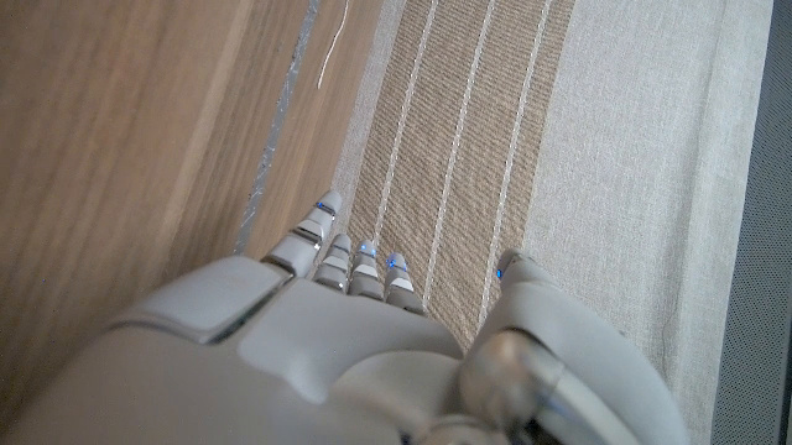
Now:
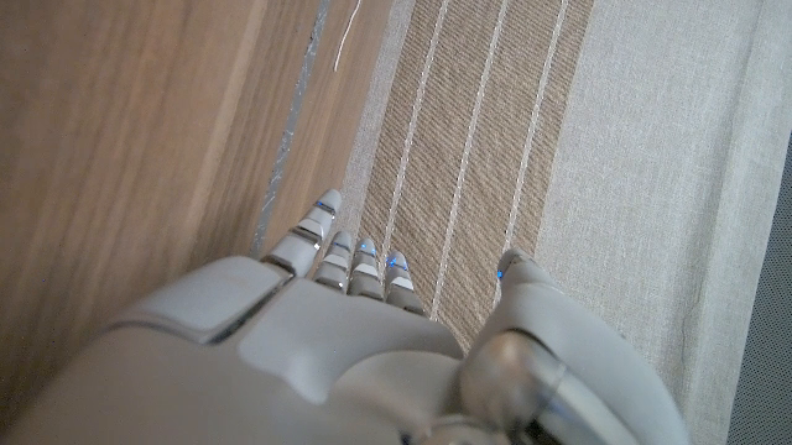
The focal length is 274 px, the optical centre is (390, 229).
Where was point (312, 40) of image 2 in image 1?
[294, 59]
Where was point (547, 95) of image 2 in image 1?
[527, 113]
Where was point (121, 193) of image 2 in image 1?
[86, 211]
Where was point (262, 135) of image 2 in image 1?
[242, 151]
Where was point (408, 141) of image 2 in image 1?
[394, 156]
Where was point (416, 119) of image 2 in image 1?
[401, 134]
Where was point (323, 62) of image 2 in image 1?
[306, 80]
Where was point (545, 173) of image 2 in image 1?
[526, 187]
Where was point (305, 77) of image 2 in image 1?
[287, 94]
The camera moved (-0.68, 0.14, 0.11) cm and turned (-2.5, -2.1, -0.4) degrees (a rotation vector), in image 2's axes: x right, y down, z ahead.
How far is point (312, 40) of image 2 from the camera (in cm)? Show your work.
In image 1: (294, 59)
Lens distortion: small, but non-square pixels can throw off triangulation
Depth ≈ 22.8 cm
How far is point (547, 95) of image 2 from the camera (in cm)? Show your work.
In image 1: (527, 113)
Lens distortion: small, but non-square pixels can throw off triangulation
Depth ≈ 49.1 cm
